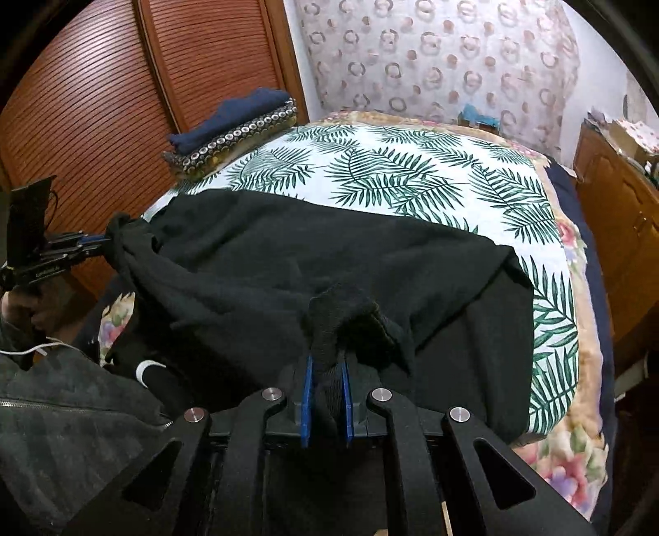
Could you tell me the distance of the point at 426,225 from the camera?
0.208m

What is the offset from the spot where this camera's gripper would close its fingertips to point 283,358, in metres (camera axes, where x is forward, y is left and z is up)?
(-0.001, 0.025, -0.004)

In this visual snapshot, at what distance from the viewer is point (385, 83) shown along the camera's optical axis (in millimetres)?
1639

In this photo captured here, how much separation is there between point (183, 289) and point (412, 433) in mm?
170

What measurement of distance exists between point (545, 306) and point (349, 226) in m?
0.190

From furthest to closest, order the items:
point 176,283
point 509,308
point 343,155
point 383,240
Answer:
point 343,155 > point 383,240 > point 176,283 > point 509,308

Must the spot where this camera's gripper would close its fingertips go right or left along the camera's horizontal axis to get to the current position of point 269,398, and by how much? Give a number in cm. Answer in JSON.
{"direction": "left", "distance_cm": 2.0}

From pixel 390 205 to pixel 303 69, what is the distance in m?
2.414

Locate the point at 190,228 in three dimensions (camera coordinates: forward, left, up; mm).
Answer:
(278, 170, 65)

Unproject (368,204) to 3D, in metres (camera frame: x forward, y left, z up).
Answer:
(0.268, -0.042, 0.083)

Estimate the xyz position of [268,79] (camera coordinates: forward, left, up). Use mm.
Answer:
(1072, 336, 1117)

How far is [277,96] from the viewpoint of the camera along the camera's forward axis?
47.8 centimetres

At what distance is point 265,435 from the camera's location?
62 mm

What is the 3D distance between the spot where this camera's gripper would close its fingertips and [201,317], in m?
0.085

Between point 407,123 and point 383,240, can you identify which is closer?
point 383,240

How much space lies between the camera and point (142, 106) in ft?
2.025

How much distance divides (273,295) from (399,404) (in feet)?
0.341

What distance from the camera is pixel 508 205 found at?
0.243 m

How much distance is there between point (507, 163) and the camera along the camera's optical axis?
0.985 ft

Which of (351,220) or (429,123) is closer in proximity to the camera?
(351,220)

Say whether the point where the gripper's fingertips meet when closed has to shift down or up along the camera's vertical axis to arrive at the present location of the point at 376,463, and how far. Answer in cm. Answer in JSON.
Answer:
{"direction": "down", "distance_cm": 4.2}

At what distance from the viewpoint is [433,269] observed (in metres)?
0.165

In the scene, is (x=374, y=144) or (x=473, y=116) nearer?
(x=374, y=144)

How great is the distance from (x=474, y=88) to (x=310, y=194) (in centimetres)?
201.5

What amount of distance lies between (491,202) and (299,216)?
223 millimetres

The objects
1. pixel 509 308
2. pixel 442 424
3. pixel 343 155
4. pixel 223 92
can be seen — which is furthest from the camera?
pixel 223 92

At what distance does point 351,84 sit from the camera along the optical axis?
69.55 inches
